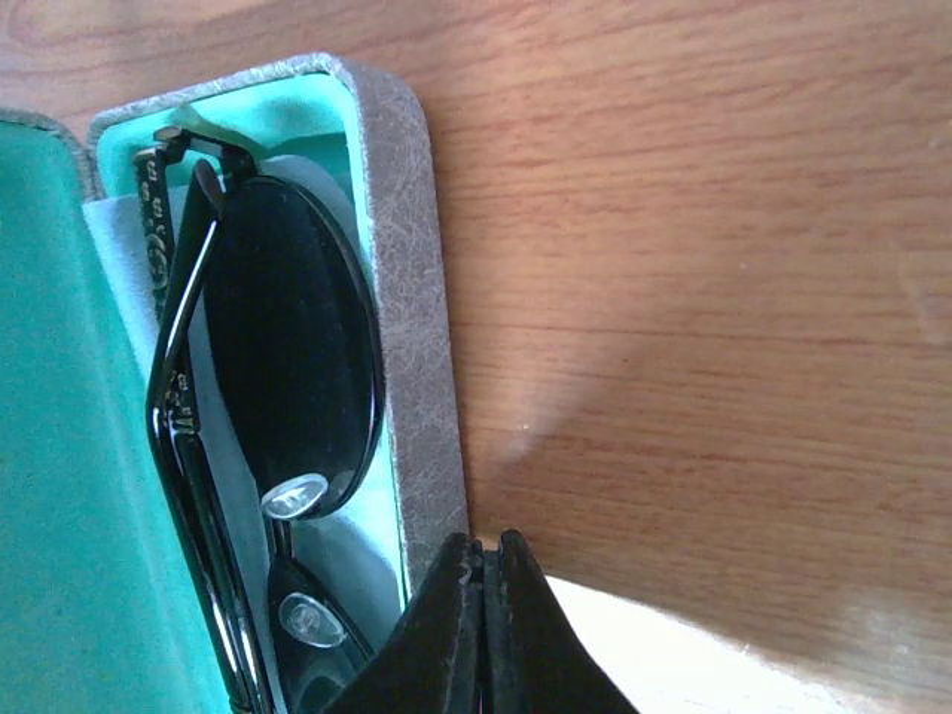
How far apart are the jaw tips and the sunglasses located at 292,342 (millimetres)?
The fingertips are 46 millimetres from the sunglasses located at 292,342.
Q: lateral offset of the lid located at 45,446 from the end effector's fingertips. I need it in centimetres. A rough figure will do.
Maybe 7 centimetres left.
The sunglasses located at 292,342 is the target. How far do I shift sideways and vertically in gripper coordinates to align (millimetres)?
The alignment correction needed for the sunglasses located at 292,342 in the end effector's frame is 30 millimetres left and 33 millimetres up.
